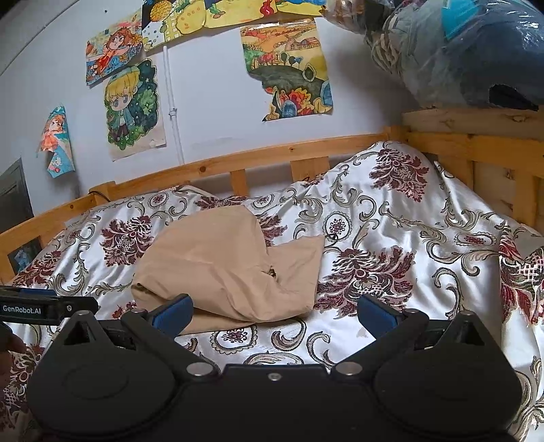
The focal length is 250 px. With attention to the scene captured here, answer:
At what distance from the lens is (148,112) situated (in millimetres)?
752

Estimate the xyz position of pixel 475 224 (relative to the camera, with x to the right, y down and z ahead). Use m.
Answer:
(0.333, -0.019, 0.333)

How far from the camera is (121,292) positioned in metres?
0.45

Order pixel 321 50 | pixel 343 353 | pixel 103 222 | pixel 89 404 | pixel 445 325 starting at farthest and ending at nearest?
pixel 321 50
pixel 103 222
pixel 343 353
pixel 445 325
pixel 89 404

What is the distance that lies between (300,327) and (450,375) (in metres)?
0.27

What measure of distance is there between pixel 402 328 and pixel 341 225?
0.45 meters

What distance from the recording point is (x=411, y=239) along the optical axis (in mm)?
361

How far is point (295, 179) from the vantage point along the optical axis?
2.484ft

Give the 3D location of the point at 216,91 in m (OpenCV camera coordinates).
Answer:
(-0.199, -0.474, 0.731)

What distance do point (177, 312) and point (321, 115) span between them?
78.6 centimetres

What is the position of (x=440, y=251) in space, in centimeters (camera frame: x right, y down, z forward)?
(22.2, 2.2, 29.6)

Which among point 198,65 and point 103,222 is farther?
point 198,65

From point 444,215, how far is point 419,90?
296mm

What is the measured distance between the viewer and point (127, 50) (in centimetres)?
65.0

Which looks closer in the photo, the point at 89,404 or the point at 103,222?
the point at 89,404

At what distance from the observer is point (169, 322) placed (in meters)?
0.10

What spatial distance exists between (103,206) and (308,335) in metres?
0.71

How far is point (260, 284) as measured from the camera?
0.33 metres

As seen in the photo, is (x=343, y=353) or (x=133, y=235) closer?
(x=343, y=353)

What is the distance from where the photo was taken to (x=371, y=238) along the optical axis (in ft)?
1.41

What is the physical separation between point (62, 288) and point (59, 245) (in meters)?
0.21

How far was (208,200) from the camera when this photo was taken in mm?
758

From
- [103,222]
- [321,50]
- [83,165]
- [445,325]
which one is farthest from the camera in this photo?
[83,165]
